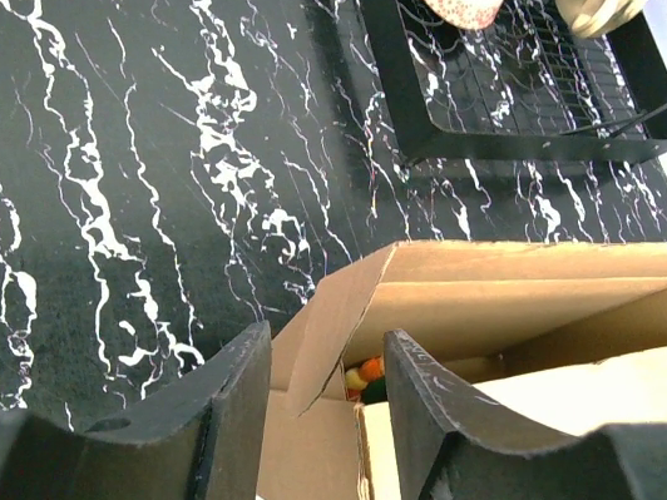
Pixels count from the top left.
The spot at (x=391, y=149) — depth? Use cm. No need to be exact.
47 cm from the camera.
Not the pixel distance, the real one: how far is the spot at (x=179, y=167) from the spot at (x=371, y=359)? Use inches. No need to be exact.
My estimate is 8 in.
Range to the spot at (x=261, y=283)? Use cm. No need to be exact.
37 cm from the camera.
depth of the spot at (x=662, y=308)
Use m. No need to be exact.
About 0.30 m.
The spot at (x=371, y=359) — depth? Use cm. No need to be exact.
I'd estimate 34 cm.
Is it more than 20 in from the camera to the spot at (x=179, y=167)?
No.
